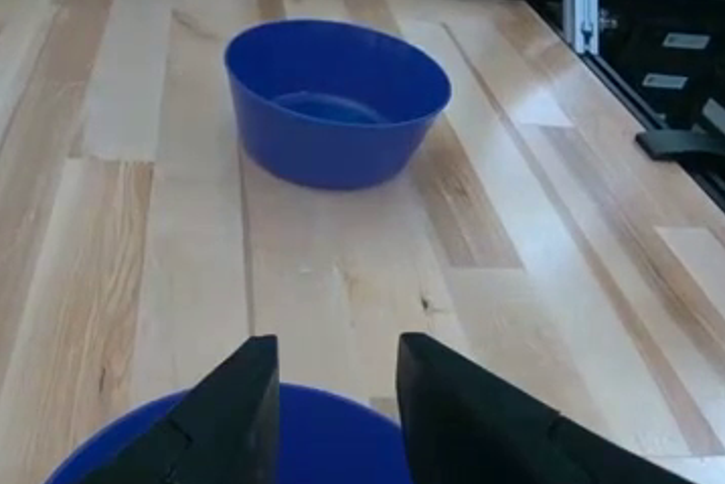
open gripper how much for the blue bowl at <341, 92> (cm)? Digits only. 11.0
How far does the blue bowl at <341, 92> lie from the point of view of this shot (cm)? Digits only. 40.5
